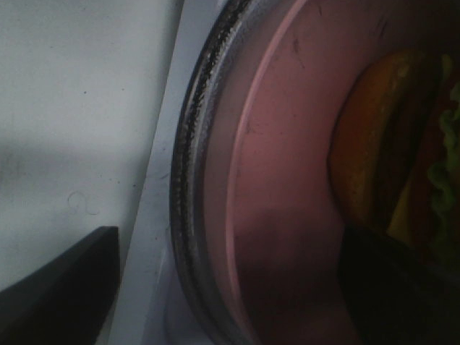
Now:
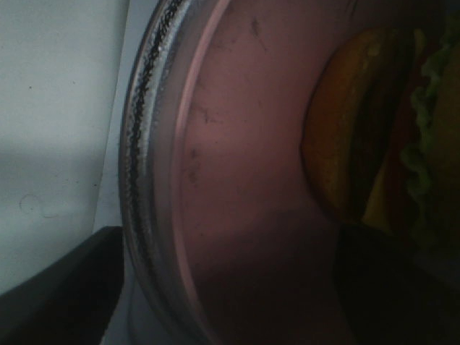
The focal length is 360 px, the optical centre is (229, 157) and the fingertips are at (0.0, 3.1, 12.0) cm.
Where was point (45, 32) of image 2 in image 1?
[100, 41]
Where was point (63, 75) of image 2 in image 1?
[114, 82]
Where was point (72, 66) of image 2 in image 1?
[122, 73]
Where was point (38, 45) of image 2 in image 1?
[94, 53]
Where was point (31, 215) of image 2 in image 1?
[76, 212]
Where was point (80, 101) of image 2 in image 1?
[127, 107]
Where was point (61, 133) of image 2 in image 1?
[108, 136]
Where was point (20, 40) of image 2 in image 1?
[79, 47]
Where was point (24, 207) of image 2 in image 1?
[71, 204]
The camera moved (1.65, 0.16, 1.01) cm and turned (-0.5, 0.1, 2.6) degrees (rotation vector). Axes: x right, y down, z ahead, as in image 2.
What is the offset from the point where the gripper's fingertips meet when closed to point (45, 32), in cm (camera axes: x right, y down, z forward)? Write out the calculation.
Same point in image 1: (100, 41)
Lens distortion: small
Without the rotation = (100, 41) rotated by (0.5, -0.1, -2.6) degrees = (94, 43)
Disparity in x = 94 - 45 = 49 px
Pixels from centre = 94 - 229 = -135 px
Depth = (focal length * move right - pixels from centre * move ahead) / disparity = (360 * 1.65 - (-135) * 1.01) / 49 = (594 - (-136.35)) / 49 = 730.35 / 49 = 14.9 cm
Right of the camera = (x - centre x) * depth / focal length = (45 - 229) * 14.9 / 360 = -7.6 cm
Down from the camera = (y - centre y) * depth / focal length = (32 - 157) * 14.9 / 360 = -5.2 cm
Offset = (right, down, depth) - fingertips = (-7.6, -5.2, 14.9) - (0.0, 3.1, 12.0) = (-7.6, -8.3, 2.9) cm
Would closing now pinch that exact spot? no
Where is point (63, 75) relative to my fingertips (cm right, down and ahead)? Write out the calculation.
Same point in image 1: (114, 82)
Lens distortion: small
Without the rotation = (114, 82) rotated by (0.5, -0.1, -2.6) degrees = (110, 84)
Disparity in x = 110 - 63 = 47 px
Pixels from centre = 110 - 229 = -119 px
Depth = (focal length * move right - pixels from centre * move ahead) / disparity = (360 * 1.65 - (-119) * 1.01) / 47 = (594 - (-120.19)) / 47 = 714.19 / 47 = 15.2 cm
Right of the camera = (x - centre x) * depth / focal length = (63 - 229) * 15.2 / 360 = -7.0 cm
Down from the camera = (y - centre y) * depth / focal length = (75 - 157) * 15.2 / 360 = -3.5 cm
Offset = (right, down, depth) - fingertips = (-7.0, -3.5, 15.2) - (0.0, 3.1, 12.0) = (-7.0, -6.6, 3.2) cm
Would closing now pinch that exact spot? no
